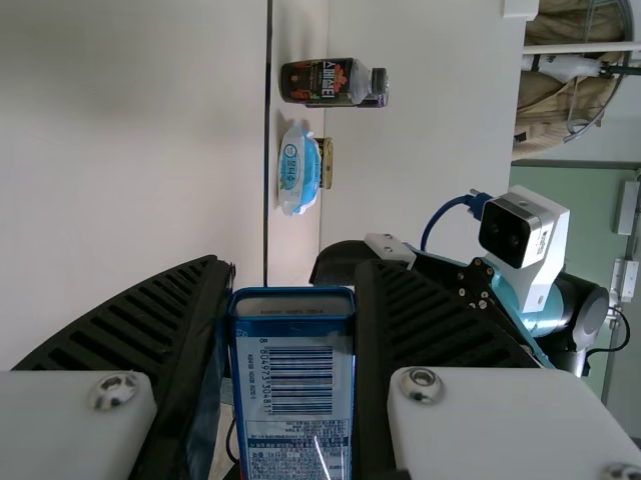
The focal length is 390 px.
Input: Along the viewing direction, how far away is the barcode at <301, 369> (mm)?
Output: 113 millimeters
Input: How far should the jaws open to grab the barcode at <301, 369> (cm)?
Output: 1.8 centimeters
